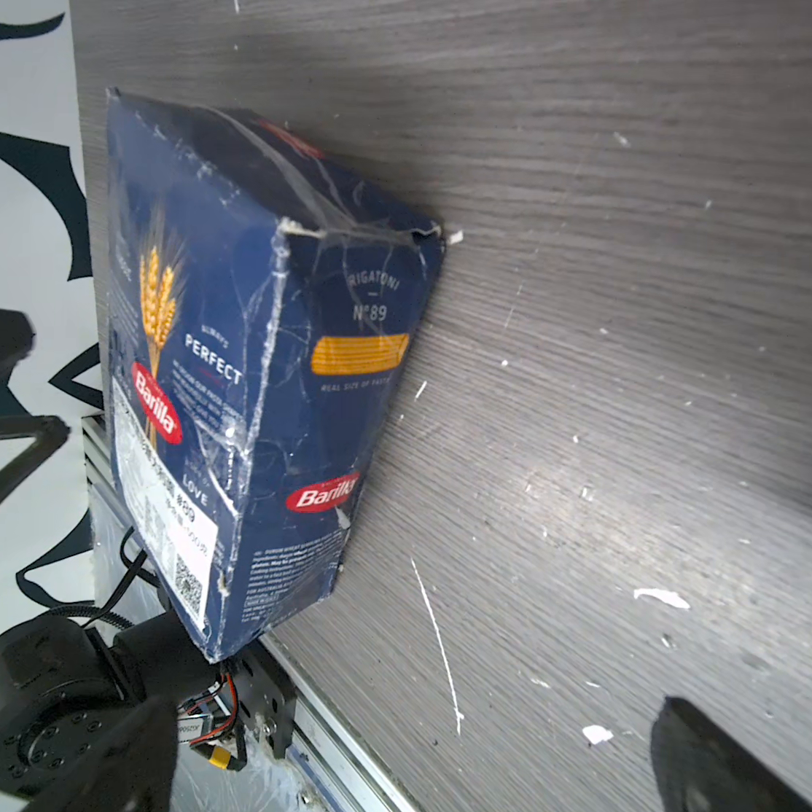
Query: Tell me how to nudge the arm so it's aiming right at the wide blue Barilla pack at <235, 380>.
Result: 0.066 meters to the left and 0.031 meters up.
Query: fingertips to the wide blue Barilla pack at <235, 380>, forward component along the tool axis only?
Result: Roughly 0.094 meters.
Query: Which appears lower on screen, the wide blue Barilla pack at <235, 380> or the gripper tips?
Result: The gripper tips.
